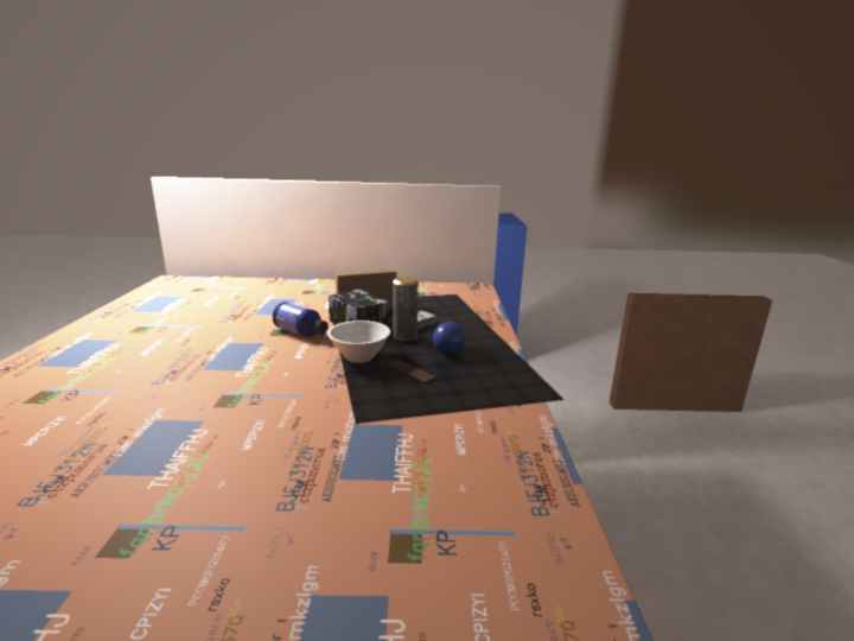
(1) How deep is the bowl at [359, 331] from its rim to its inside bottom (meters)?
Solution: 0.05
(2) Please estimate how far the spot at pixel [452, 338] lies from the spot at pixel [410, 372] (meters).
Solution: 0.11
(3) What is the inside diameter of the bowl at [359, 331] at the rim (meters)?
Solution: 0.11
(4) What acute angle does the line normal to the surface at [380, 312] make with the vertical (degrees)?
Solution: 90
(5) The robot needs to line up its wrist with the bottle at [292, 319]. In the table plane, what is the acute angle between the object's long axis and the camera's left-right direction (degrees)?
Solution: 34
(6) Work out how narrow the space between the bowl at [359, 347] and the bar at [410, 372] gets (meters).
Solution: 0.03
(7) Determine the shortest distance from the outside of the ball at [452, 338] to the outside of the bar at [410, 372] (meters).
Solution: 0.07
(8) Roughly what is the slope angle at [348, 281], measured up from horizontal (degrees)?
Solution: 89
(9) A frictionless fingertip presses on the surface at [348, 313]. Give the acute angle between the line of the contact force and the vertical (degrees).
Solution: 89
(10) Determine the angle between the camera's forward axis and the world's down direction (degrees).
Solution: 70
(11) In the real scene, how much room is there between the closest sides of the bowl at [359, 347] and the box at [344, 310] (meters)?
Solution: 0.05
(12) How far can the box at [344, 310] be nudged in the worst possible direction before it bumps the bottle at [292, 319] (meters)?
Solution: 0.05
